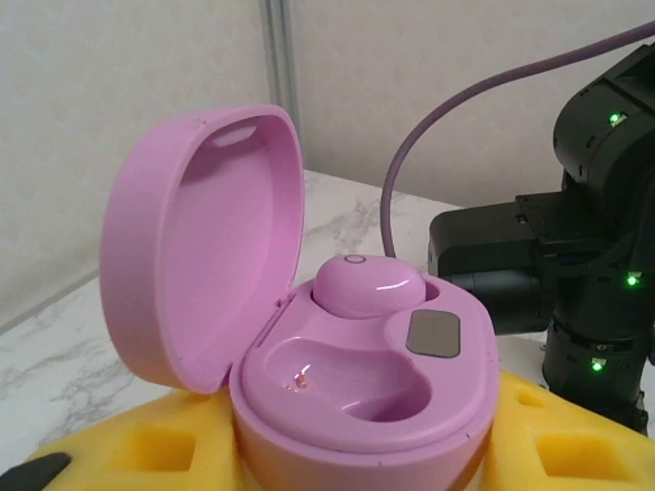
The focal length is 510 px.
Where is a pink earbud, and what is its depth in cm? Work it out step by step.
Location: (355, 286)
Endpoints: (313, 287), (426, 287)
Size in pixels = 426 - 313 = 113 px
True size ~ 2.1 cm
Depth = focal length * true size / size in pixels = 510 * 2.1 / 113 = 9.5 cm
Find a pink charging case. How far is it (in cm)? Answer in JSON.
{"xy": [360, 372], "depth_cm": 7.8}
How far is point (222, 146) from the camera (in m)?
0.09
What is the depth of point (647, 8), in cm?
57.5
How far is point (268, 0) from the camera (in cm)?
78.7
